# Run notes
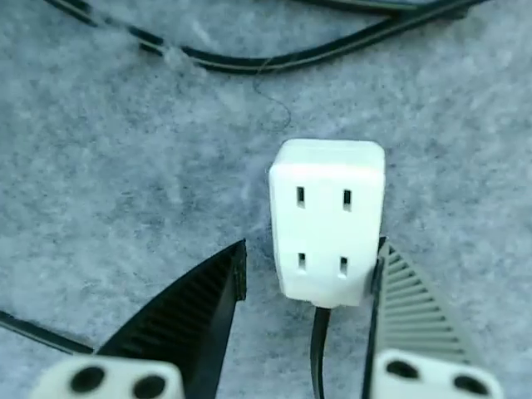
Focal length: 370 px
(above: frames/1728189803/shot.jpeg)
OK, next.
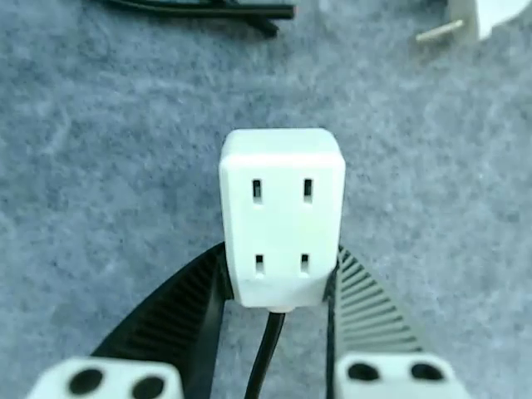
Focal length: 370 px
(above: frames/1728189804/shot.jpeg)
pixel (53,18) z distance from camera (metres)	0.11
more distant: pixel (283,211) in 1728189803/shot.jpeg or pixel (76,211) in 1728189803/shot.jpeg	pixel (76,211) in 1728189803/shot.jpeg
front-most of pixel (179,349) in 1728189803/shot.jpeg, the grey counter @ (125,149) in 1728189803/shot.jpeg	pixel (179,349) in 1728189803/shot.jpeg
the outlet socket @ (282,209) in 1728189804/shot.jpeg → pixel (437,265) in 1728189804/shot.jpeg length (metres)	0.07
